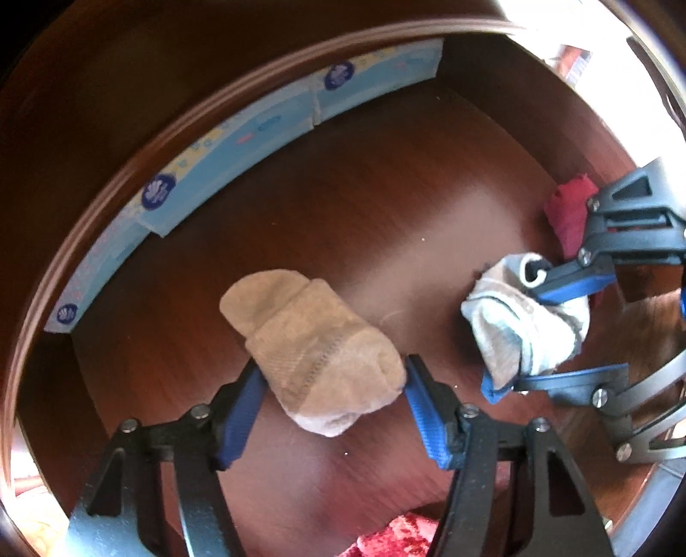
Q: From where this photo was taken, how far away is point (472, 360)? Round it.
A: roughly 12 centimeters
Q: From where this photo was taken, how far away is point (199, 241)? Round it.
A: roughly 14 centimeters
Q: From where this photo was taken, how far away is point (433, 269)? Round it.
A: roughly 13 centimeters
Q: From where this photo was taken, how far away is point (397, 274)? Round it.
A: roughly 13 centimeters
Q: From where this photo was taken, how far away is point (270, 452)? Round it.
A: roughly 12 centimeters
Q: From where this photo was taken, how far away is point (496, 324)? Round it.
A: roughly 10 centimeters
